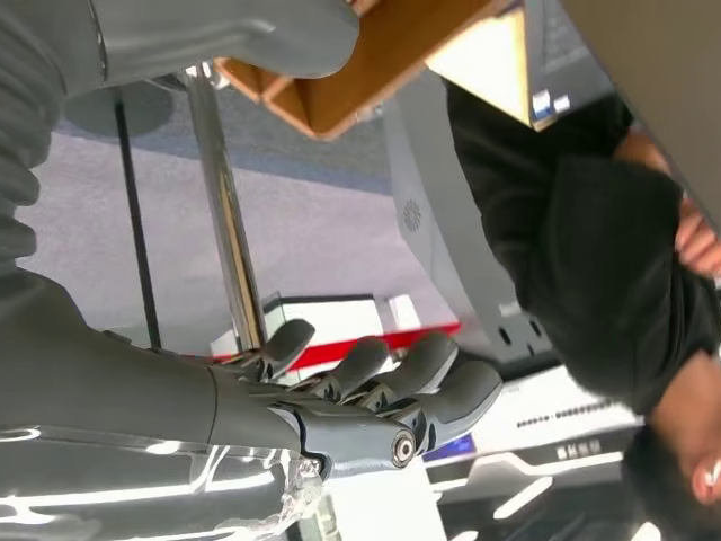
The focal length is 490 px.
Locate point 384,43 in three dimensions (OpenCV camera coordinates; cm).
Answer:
(1.0, -9.6, 20.7)

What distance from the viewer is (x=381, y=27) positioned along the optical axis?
0.684 feet

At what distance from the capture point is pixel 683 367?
0.58 meters

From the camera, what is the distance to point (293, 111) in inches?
8.94

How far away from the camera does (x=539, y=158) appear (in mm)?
619

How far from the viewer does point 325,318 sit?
3.10 meters

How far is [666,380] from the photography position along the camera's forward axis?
58.5cm

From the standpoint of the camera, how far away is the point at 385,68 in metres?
0.20

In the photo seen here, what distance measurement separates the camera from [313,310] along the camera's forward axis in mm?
3059

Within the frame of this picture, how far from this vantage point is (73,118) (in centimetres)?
124.2
